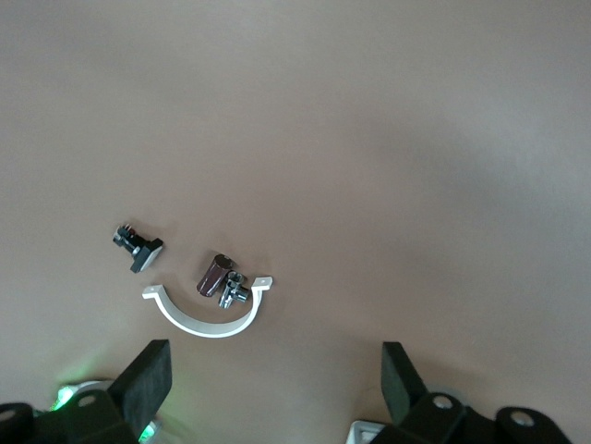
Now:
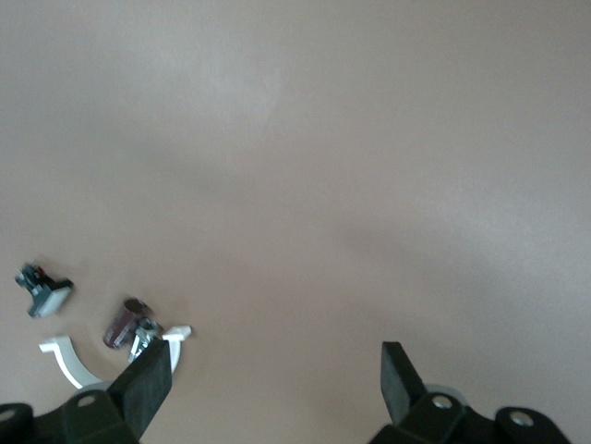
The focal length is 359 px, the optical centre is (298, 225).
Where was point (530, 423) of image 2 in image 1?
on the gripper
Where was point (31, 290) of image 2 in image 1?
[132, 251]
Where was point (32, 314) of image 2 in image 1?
[135, 270]
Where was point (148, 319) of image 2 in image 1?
[234, 272]
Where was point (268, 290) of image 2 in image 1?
[342, 246]
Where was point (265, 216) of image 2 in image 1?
[342, 183]
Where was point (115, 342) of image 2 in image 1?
[208, 292]
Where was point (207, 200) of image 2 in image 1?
[287, 168]
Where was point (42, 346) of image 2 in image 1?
[144, 294]
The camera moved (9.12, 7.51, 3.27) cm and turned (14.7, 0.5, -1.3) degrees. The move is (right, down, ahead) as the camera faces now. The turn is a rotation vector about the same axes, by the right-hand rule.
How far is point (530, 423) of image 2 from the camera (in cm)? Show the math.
Match in image 1: it moves with the camera, so can't triangulate
Depth ≈ 9.4 cm
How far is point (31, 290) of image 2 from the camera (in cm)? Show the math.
Match in image 1: (132, 251)
Lens distortion: small
Without the rotation = (132, 251) rotated by (-14.7, -0.5, 1.3) degrees = (118, 344)
Shift in x = 118 − 31 = 87 px
Pixels from centre = 118 − 298 = -180 px
Depth = (focal length × move right − pixels from centre × move ahead) ÷ shift = (359 × 9.12 − (-180) × 3.27) ÷ 87 = (3274.08 − (-588.6)) ÷ 87 = 3862.68 ÷ 87 = 44.4 cm
